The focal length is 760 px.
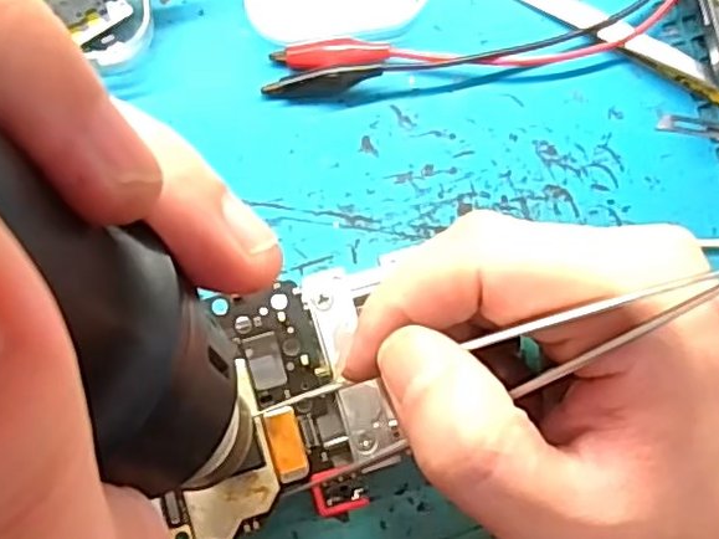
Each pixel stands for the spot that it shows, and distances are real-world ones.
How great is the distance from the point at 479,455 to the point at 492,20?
0.17 m

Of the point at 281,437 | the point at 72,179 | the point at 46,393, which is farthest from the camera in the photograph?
the point at 281,437

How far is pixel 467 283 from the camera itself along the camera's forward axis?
0.532 feet

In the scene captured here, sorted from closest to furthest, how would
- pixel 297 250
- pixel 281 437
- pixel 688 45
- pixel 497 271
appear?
pixel 497 271 → pixel 281 437 → pixel 297 250 → pixel 688 45

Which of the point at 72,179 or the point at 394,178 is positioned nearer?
the point at 72,179

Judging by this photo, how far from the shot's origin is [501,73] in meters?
0.27

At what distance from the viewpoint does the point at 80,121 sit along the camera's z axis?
7.8cm

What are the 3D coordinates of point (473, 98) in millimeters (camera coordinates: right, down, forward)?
(39, -58, 263)

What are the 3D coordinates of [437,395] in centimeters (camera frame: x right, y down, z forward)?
(1.6, 2.6, 15.6)

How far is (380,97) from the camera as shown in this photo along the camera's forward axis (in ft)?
0.85

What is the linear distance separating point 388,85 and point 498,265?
11.8cm

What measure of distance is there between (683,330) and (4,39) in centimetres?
13.3

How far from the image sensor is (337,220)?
9.90 inches

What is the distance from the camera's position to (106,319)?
0.277ft

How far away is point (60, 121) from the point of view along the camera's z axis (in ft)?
0.25

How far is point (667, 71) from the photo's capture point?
26.8cm

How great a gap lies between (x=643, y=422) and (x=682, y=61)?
0.514 ft

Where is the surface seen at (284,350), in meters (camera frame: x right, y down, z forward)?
(-0.021, 0.023, 0.217)

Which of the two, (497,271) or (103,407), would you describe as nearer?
(103,407)

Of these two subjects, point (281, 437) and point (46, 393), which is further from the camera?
point (281, 437)

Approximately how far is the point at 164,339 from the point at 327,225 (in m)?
0.16

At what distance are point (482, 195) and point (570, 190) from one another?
0.03 m

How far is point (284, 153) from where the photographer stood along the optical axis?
0.831 ft
